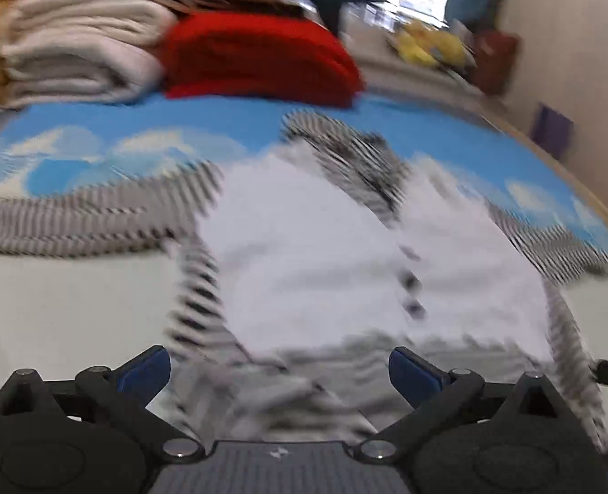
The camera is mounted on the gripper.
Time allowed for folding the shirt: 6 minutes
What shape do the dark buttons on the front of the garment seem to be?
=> They look roughly round.
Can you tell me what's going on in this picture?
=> A black gripper is held over a white and striped long-sleeved shirt spread out on a flat surface, with folded red and cream fabrics piled behind it.
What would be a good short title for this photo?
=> Shirt laid out on a bed
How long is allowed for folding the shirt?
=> The time allowed for folding the shirt is 6 minutes.
What depth would a depth sensor at the camera report for the bed at <42, 309> (inches)?
=> 10.4 inches.
i need the depth for the spot at pixel <63, 108>
(Unit: inches)
=> 28.0 inches.
